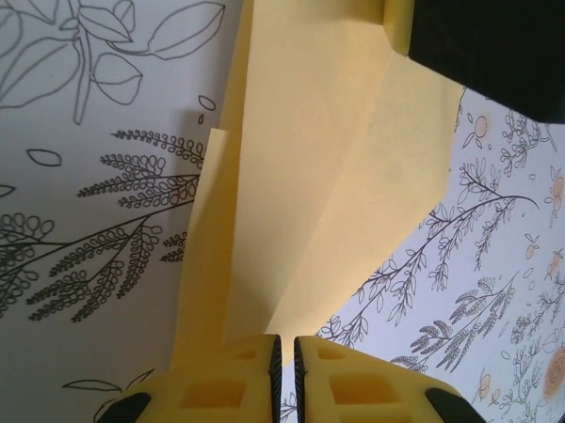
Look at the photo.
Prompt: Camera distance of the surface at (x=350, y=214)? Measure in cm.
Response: 11.2 cm.

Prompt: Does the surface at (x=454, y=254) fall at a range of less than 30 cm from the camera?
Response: Yes.

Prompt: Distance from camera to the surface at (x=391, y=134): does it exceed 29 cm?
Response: No.

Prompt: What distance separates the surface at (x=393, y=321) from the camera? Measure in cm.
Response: 13.6 cm.

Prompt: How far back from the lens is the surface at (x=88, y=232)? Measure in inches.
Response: 2.9 in.

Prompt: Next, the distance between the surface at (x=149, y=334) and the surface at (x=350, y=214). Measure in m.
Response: 0.065 m.

